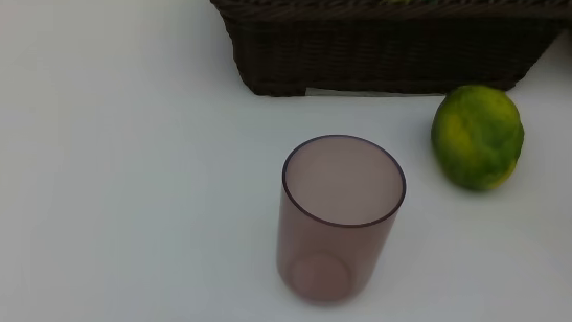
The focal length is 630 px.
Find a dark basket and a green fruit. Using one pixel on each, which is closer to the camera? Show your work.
Dark basket: pixel (372, 56), depth ≈ 48.7 cm
Green fruit: pixel (478, 137), depth ≈ 43.0 cm
Compare the depths: 43.0 < 48.7
Closer: green fruit
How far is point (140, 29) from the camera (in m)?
0.585
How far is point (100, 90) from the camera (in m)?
0.532
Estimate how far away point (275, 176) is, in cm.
47.7
